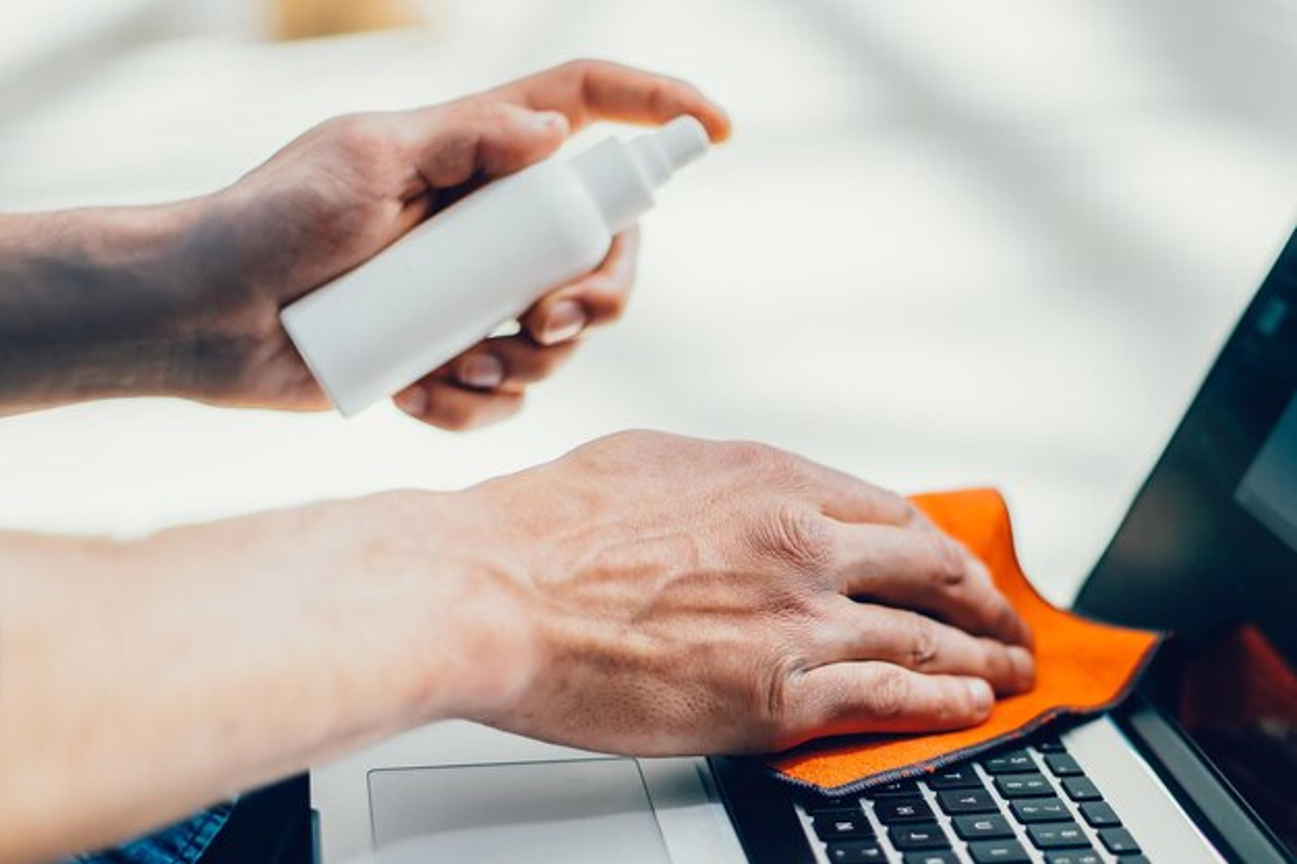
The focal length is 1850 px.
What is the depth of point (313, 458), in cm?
70.5
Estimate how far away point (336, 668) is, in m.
0.420
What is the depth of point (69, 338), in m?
0.560
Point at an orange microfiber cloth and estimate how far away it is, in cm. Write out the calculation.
Location: (1061, 668)
Edge pixels: (821, 788), (1070, 614)
Apparent span = √((1070 - 821)² + (788 - 614)²) = 304 px
Real span ≈ 9.0 cm
Distance from the camera = focal length × real span / apparent span = 1850 × 9.0 / 304 = 54.8 cm
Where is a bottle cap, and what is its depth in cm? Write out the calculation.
Location: (670, 150)
Edge pixels: (639, 166), (705, 129)
Apparent span = √((705 - 639)² + (166 - 129)²) = 76 px
Real span ≈ 2.1 cm
Distance from the camera = focal length × real span / apparent span = 1850 × 2.1 / 76 = 51.1 cm
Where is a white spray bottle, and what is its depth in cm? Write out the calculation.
Location: (479, 266)
Edge pixels: (309, 365), (703, 129)
Apparent span = √((703 - 309)² + (365 - 129)²) = 459 px
Real span ≈ 12.7 cm
Distance from the camera = focal length × real span / apparent span = 1850 × 12.7 / 459 = 51.2 cm
